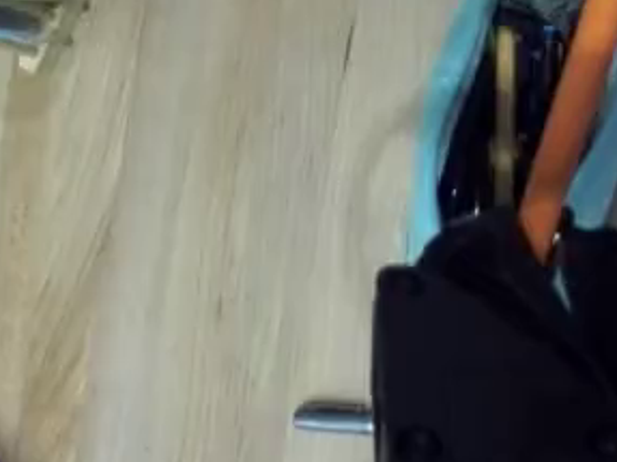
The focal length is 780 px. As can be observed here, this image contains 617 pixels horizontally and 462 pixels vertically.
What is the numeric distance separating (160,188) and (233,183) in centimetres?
4.9

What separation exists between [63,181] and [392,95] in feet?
0.732

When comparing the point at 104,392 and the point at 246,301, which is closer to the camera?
the point at 246,301

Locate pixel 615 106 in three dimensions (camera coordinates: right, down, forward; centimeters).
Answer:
(13.1, -5.3, 32.3)

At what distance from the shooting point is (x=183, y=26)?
0.488m

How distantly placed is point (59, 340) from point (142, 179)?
119 mm

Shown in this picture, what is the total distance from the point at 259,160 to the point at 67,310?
6.37 inches

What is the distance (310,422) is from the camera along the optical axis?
459 mm

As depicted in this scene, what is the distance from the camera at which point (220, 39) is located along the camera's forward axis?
480 millimetres

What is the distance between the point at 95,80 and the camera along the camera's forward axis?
509mm

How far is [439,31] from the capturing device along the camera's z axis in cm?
43.7

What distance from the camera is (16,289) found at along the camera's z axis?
0.532m

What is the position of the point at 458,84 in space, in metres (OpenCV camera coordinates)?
(0.068, -0.066, 0.346)

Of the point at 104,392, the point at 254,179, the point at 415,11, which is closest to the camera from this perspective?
the point at 415,11

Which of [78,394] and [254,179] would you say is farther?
[78,394]

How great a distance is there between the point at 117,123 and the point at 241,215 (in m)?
0.104

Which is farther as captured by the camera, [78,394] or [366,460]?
[78,394]

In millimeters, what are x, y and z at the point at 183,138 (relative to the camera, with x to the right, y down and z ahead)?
(-77, -58, 490)

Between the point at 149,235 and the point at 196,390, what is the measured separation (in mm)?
100

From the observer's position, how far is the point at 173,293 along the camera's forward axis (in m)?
0.496

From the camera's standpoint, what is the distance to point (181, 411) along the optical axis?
0.497m

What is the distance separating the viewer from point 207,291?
488 mm

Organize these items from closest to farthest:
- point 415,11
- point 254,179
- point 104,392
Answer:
point 415,11 < point 254,179 < point 104,392
